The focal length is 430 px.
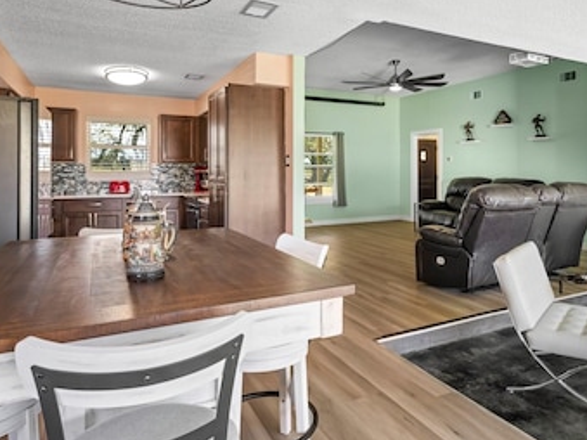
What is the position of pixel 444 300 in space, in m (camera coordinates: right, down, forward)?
(1.41, 0.72, 3.94)

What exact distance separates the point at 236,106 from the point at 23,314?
3711 millimetres

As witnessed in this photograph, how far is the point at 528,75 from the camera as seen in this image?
250 inches

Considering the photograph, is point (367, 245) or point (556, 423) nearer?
point (556, 423)

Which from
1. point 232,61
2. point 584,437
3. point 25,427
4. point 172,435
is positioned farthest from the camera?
point 232,61

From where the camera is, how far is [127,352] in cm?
99

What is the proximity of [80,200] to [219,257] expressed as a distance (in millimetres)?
5382

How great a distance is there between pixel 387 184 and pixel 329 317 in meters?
8.20

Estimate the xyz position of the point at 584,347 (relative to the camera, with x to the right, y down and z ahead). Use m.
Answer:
(1.58, 0.68, 2.24)

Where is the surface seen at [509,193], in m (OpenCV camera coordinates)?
(1.98, -0.25, 3.68)

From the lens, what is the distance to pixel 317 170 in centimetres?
913

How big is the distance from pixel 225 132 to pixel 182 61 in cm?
101

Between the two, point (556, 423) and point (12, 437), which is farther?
point (556, 423)

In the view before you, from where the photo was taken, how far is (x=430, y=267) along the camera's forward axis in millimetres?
4312

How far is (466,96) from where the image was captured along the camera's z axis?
761 centimetres

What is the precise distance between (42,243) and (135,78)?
9.17 ft

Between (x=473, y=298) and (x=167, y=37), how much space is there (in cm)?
376

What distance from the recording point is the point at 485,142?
24.1ft

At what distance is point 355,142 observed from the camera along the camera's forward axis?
9087 mm

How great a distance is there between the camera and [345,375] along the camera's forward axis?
268 cm

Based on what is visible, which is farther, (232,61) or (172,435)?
(232,61)

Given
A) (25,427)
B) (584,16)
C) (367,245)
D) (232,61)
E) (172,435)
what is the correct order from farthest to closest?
(367,245)
(232,61)
(584,16)
(25,427)
(172,435)

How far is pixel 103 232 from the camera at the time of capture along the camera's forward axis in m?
2.91
